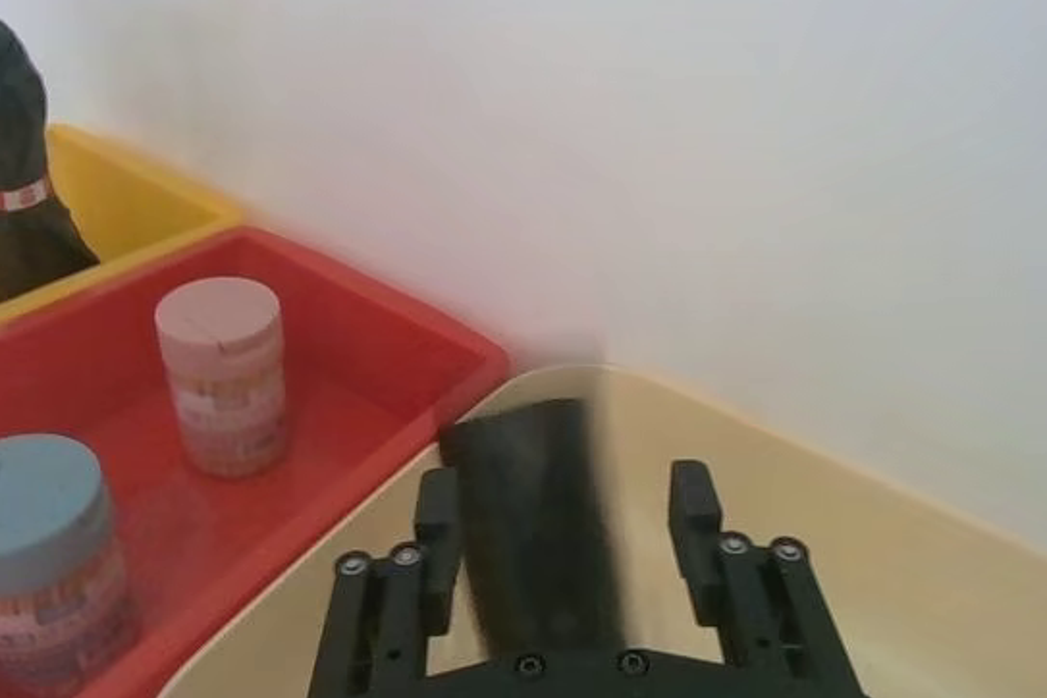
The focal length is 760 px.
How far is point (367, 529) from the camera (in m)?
0.251
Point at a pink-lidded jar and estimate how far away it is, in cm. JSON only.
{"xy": [216, 322], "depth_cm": 30.6}
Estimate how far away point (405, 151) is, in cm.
34.8
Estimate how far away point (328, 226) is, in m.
0.396
